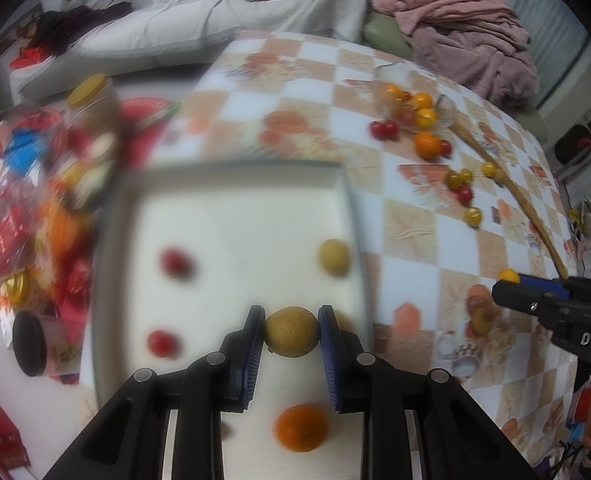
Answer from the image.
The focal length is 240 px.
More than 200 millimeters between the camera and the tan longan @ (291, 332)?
no
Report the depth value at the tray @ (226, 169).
~200 millimeters
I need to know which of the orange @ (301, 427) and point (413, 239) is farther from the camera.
point (413, 239)
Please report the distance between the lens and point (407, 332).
~192 millimeters
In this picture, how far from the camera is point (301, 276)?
~197 millimeters
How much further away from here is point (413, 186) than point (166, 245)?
~55 millimeters
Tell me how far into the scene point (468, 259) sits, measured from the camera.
~225 millimeters
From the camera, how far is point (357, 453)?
~146 millimeters
